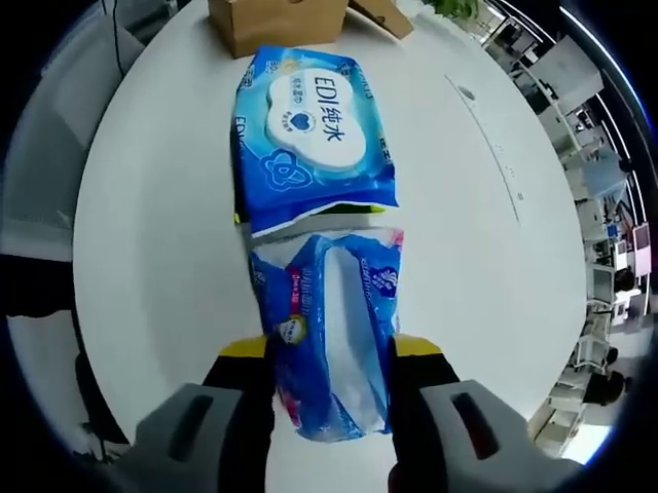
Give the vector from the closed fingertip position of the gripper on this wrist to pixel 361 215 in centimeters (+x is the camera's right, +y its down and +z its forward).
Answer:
(1.4, -7.8, 4.7)

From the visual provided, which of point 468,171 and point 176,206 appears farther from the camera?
point 468,171

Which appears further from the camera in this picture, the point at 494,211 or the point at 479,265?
the point at 494,211

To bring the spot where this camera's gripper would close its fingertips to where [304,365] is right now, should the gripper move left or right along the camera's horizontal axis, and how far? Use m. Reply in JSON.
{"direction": "left", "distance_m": 0.024}

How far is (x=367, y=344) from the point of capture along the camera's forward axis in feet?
0.312

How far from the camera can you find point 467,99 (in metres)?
0.267

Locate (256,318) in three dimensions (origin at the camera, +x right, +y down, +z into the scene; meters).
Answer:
(-0.053, 0.055, 0.143)

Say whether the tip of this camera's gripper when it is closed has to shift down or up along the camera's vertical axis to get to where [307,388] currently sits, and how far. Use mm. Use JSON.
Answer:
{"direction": "down", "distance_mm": 18}

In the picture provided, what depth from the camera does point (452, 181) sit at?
207 mm

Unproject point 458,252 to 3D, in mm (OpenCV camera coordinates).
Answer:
(128, 9, 190)

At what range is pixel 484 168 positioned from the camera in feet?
0.752

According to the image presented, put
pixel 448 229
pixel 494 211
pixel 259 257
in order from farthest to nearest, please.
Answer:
1. pixel 494 211
2. pixel 448 229
3. pixel 259 257

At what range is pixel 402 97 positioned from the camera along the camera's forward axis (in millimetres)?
220

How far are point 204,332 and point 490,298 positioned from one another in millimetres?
284

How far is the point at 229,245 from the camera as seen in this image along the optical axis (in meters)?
0.148

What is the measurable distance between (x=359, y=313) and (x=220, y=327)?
0.342 feet

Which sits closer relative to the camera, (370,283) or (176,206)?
(370,283)

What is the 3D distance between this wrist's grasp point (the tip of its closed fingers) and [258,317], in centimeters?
6.4

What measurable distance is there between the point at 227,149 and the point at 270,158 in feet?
0.215

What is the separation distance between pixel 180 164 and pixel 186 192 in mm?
31

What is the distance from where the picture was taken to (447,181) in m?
0.205

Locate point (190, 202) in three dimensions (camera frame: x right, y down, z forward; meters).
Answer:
(-0.112, -0.032, 0.146)

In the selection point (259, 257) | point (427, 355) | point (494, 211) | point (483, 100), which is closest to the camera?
point (427, 355)

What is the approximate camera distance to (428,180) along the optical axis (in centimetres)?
19.8

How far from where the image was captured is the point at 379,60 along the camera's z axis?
0.233 metres

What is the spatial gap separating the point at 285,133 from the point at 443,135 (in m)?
0.203

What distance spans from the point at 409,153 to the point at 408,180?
0.034 m
